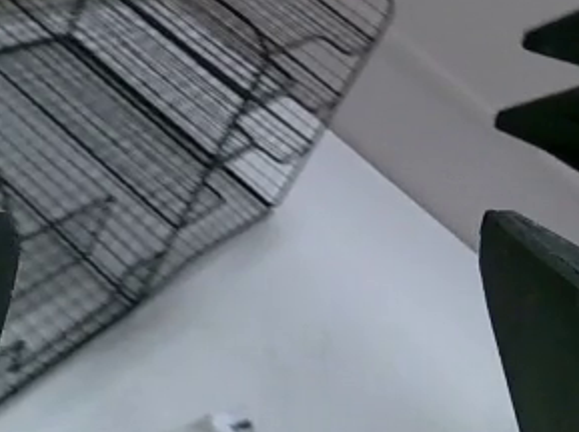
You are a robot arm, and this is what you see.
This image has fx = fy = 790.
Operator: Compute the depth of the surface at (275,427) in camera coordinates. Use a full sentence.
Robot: The surface at (275,427) sits 59.6 centimeters from the camera.
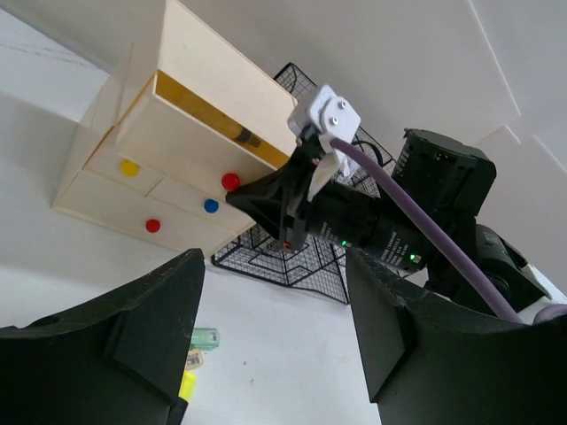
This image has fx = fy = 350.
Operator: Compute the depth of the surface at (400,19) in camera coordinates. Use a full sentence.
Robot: The surface at (400,19) sits 66.0 centimeters from the camera.
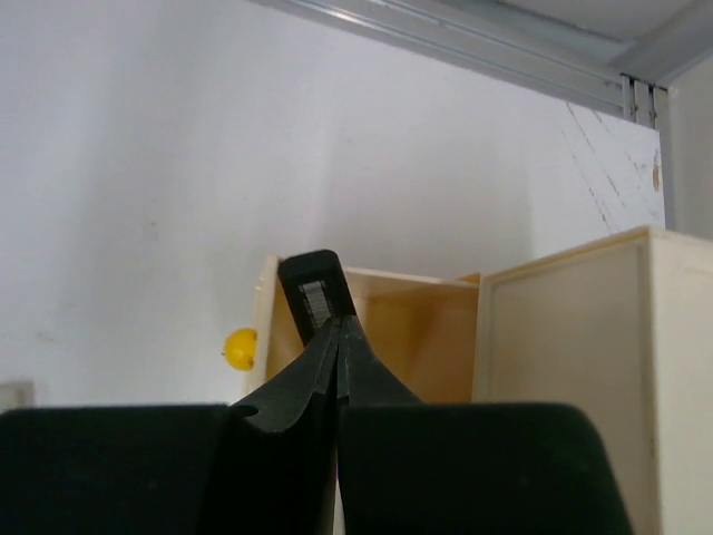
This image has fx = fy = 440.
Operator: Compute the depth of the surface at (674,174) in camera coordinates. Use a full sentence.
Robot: The surface at (674,174) sits 48.3 centimeters from the camera.
